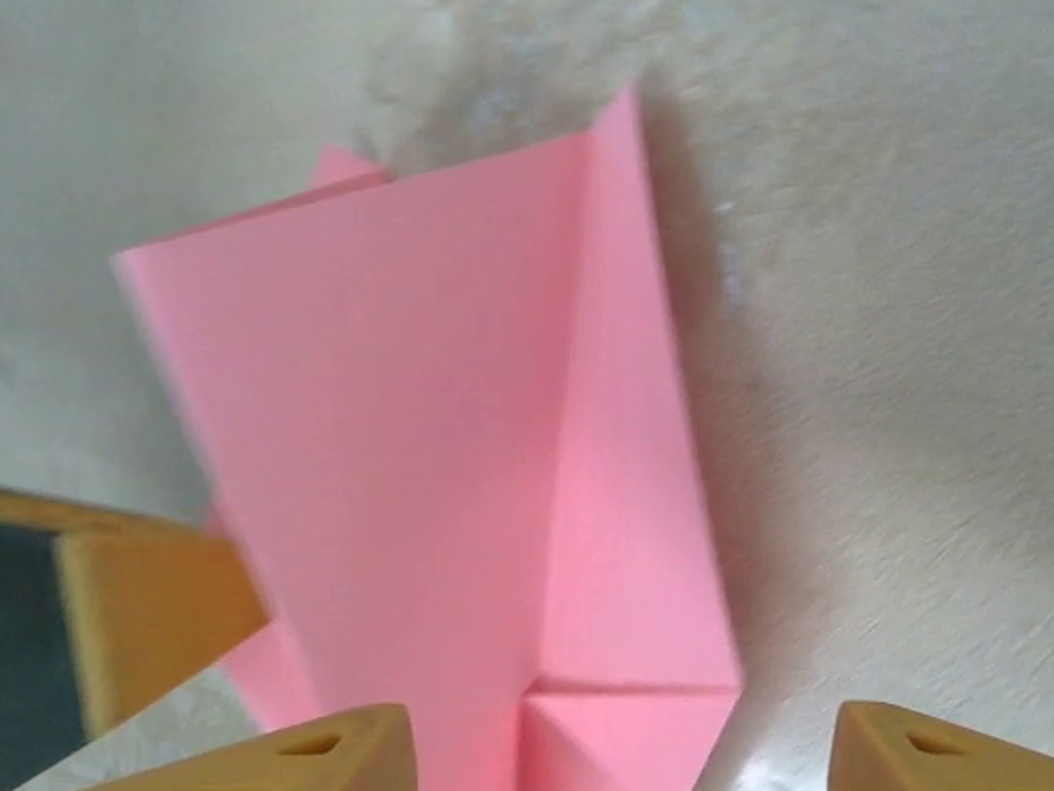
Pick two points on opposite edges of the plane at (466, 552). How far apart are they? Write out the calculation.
Real size ≈ 7.3 cm
Edges: (263, 592), (704, 506)
Size in the image = √((704 - 263)² + (592 - 506)²) = 449 px
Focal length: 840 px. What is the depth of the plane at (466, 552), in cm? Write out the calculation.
Depth = focal length · real size / size in the image = 840 · 7.3 / 449 = 13.7 cm
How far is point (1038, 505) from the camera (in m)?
0.116
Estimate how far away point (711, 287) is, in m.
0.141
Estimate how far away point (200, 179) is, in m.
0.223
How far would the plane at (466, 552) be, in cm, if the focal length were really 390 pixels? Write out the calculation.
Depth = focal length · real size / size in the image = 390 · 7.3 / 449 = 6.3 cm
